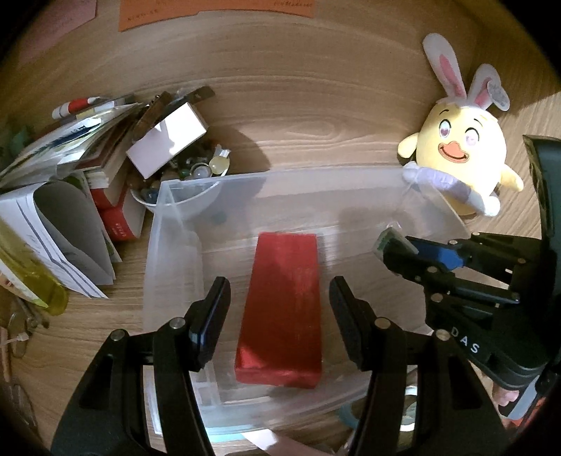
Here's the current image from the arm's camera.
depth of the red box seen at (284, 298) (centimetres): 15.7
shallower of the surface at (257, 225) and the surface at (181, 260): surface at (181, 260)
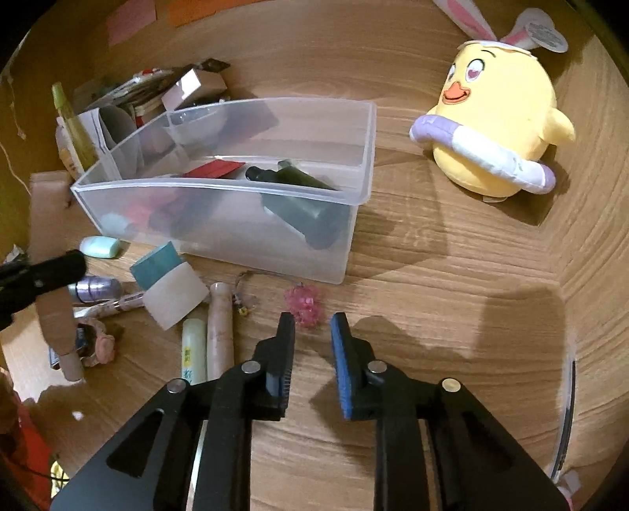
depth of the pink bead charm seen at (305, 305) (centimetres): 14.7
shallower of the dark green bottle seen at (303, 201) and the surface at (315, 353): dark green bottle seen at (303, 201)
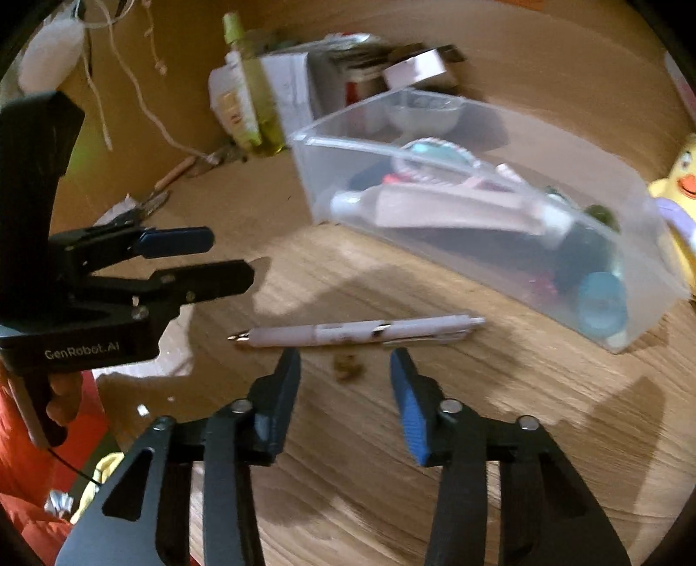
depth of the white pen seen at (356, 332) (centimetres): 13.8
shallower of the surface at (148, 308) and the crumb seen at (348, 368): surface at (148, 308)
